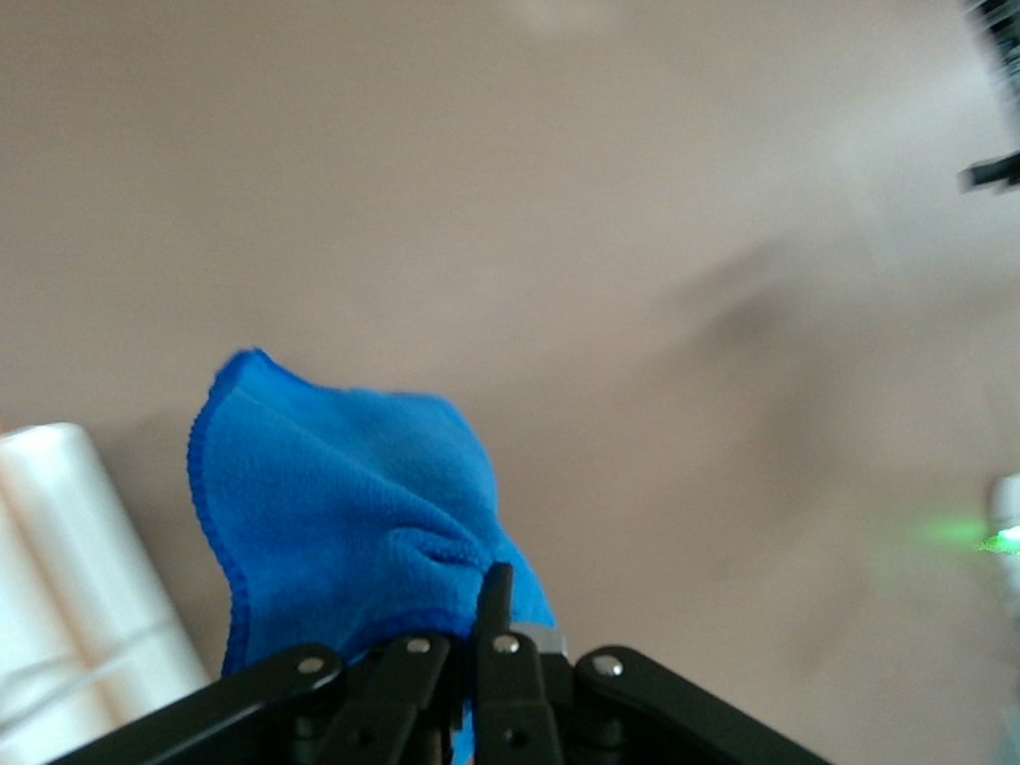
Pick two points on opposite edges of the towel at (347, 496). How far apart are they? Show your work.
Real size ≈ 10.8 cm
Edges: (202, 522), (492, 471)
Size in pixels = √((492 - 202)² + (522 - 471)²) = 294 px
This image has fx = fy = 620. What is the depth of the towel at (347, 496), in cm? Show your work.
Distance from the camera = focal length × real size / size in pixels = 620 × 10.8 / 294 = 22.8 cm
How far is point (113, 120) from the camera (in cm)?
41.3
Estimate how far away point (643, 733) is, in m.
0.10
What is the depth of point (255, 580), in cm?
20.8
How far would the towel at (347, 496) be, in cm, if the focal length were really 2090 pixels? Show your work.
Distance from the camera = focal length × real size / size in pixels = 2090 × 10.8 / 294 = 76.8 cm
